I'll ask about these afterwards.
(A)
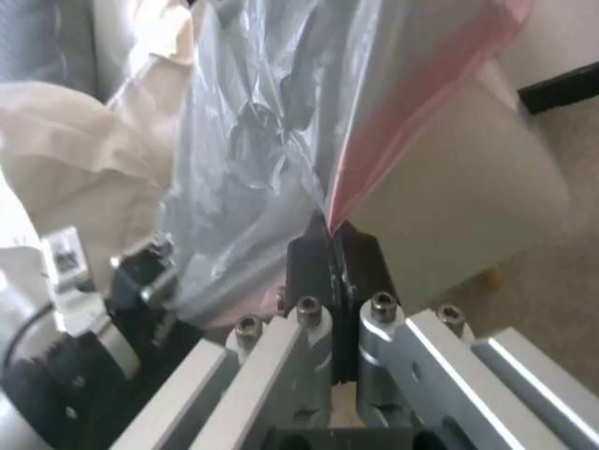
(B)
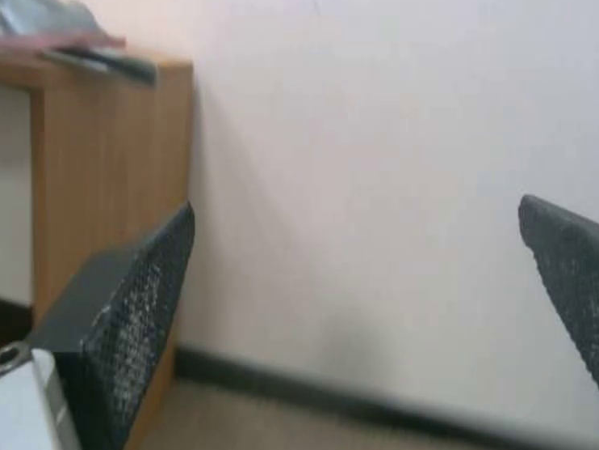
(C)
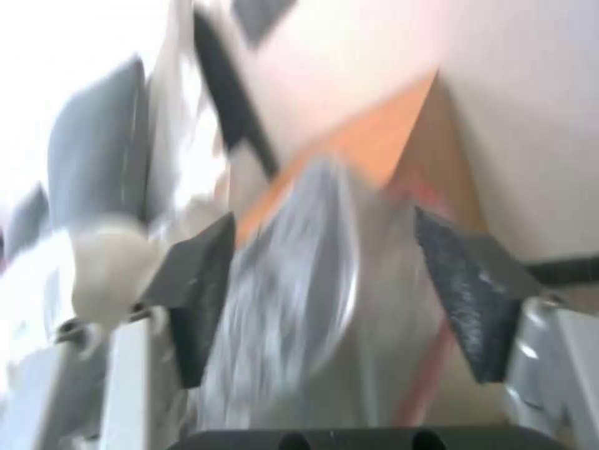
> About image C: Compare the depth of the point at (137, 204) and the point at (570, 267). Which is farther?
point at (570, 267)
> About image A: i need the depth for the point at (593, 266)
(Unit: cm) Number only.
44.6
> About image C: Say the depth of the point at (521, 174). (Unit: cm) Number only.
60.7
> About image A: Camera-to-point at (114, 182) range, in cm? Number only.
44.8
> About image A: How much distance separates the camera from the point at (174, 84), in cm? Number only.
59.9
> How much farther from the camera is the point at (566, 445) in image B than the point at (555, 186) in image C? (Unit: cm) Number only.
15.4
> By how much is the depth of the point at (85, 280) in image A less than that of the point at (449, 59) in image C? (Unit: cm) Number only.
37.3
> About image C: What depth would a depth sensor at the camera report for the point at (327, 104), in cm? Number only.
74.8
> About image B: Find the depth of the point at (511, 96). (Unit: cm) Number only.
60.5
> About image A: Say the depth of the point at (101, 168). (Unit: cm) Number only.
42.5
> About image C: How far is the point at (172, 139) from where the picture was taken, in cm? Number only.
56.4
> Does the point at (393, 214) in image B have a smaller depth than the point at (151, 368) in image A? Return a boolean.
false
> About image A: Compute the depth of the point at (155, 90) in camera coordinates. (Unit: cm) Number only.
57.7
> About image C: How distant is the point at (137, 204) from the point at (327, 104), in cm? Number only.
46.1
